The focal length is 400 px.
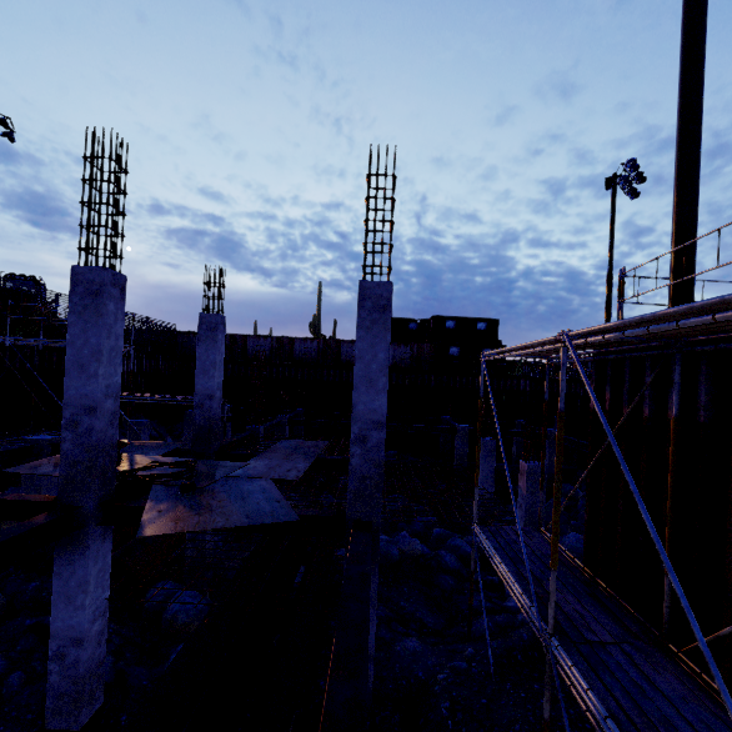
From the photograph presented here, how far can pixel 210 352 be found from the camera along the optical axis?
1207 centimetres

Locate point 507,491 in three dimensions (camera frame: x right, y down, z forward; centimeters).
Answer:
(915, 812, 2530)

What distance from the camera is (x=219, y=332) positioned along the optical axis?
1220cm

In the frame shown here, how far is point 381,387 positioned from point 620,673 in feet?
15.8

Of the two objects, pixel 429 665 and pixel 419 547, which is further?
pixel 419 547

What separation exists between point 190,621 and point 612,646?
31.0 ft

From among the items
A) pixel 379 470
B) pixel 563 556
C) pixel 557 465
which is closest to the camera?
pixel 557 465

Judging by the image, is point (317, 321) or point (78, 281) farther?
point (317, 321)

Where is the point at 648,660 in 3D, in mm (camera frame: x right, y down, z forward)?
(3459, 3600, 4700)

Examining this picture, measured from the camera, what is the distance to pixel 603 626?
17.5ft

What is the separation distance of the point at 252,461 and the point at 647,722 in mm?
9214

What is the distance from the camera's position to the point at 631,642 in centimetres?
502

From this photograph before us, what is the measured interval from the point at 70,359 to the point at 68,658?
5173 millimetres

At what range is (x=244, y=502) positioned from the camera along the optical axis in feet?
24.4

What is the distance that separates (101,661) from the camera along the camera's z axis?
738cm

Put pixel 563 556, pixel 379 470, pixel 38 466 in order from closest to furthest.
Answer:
pixel 379 470, pixel 563 556, pixel 38 466

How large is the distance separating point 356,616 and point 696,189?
7.98 m

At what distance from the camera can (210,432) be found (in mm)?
11989

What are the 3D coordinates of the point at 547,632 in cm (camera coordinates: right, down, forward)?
(237, 347, 504)

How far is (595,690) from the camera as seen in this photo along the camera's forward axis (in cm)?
419

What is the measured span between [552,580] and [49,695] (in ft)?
28.2

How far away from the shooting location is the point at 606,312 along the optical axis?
22320 millimetres

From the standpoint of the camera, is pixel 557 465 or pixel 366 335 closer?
pixel 557 465
